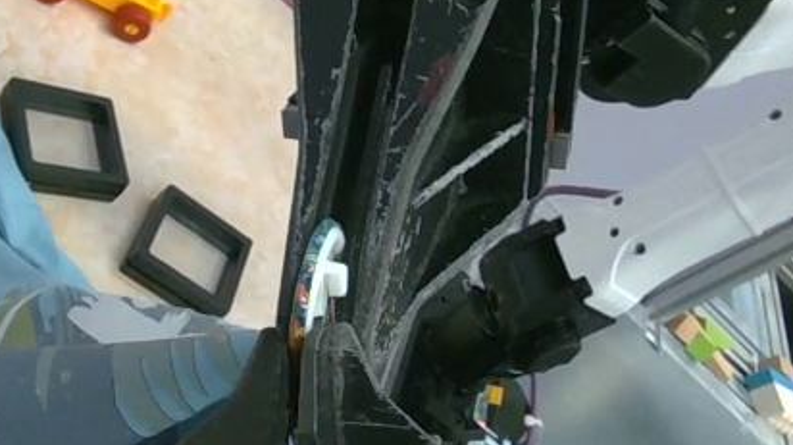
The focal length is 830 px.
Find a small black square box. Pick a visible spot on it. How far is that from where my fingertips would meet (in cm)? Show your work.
Where the fingertips would meet: at (311, 344), depth ≈ 14.9 cm
Small black square box: at (29, 99), depth ≈ 52.0 cm
Ahead = object depth − fingertip depth = 52.0 − 14.9 = 37.1 cm
Right of the fingertips ≈ -17.7 cm
Down from the fingertips ≈ -10.5 cm
Total distance = √(ahead² + right² + down²) = √(37.1² + (-17.7)² + (-10.5)²) = 42.4 cm
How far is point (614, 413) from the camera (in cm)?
77.5
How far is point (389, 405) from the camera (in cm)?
10.5
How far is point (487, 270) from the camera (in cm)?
57.8
